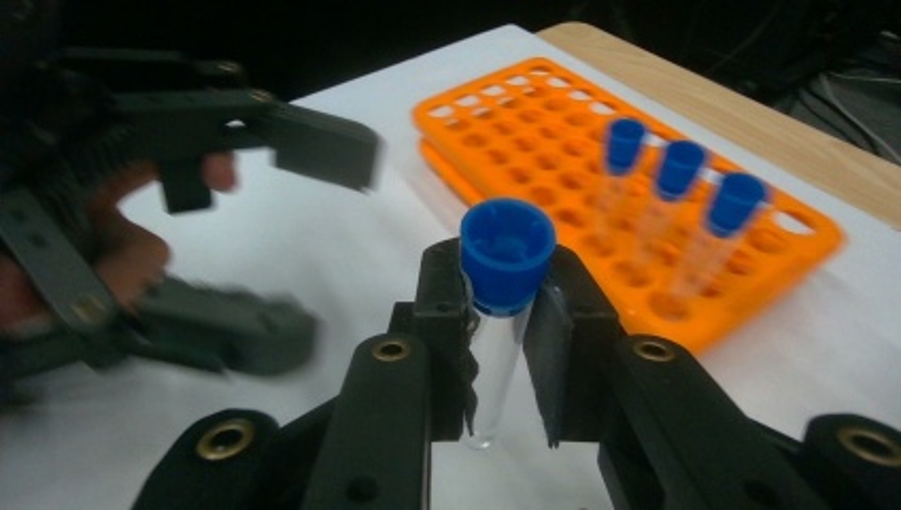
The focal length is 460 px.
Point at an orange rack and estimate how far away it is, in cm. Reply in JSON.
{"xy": [515, 126], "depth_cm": 30.6}
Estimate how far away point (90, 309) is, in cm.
9.9
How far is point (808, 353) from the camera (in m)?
0.235
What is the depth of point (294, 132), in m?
0.169
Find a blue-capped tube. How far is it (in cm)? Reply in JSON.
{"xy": [740, 196], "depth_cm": 14.8}
